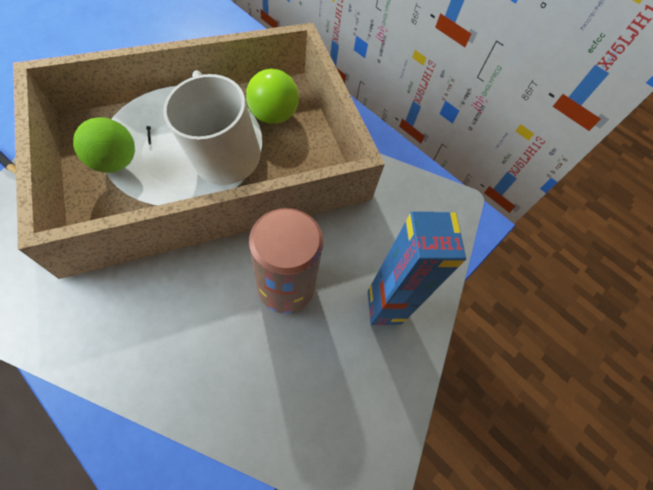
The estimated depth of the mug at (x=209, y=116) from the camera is 482 mm.
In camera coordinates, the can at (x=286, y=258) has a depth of 337 mm.
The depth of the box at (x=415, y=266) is 298 mm.
